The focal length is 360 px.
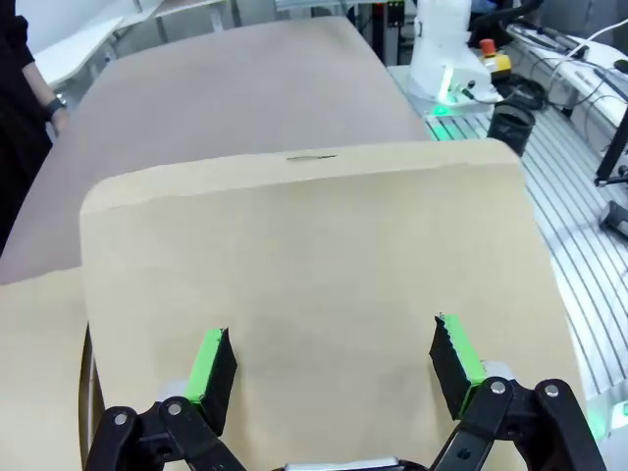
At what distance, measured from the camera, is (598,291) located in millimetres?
420

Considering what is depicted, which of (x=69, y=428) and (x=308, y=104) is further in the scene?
(x=308, y=104)

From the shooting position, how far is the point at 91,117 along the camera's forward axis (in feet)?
1.755

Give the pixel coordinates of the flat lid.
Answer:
(314, 255)

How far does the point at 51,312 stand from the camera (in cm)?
19.0

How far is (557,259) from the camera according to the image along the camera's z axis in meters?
0.463

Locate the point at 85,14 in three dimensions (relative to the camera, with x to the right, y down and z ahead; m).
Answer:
(-1.911, -1.898, 2.096)

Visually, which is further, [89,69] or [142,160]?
[89,69]

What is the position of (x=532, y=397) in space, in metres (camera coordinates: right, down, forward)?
(0.065, 0.046, 0.084)

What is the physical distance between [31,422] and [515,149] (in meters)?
0.727

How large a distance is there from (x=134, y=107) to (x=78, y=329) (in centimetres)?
47.8

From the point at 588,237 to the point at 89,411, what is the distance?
0.687 m

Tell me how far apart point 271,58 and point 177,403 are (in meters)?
0.633

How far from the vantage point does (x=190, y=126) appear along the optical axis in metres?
0.472

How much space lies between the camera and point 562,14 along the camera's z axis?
6.611ft

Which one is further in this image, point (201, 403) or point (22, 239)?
point (22, 239)

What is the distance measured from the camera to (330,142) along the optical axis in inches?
16.73

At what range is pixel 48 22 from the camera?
171.6 centimetres
